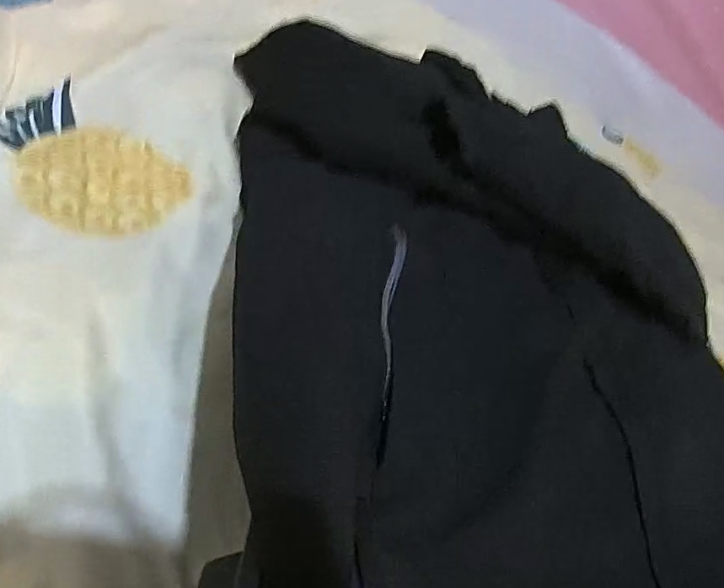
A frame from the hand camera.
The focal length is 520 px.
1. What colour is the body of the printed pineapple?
The body of the printed pineapple is yellow.
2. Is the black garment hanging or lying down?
Lying down
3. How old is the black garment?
Can't tell from the photo
4. is the camera less than 200 millimeters away from the surface at column 24, row 193
Answer in JSON.
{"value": false}
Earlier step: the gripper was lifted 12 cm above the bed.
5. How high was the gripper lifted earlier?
The gripper was lifted 12 cm above the bed.
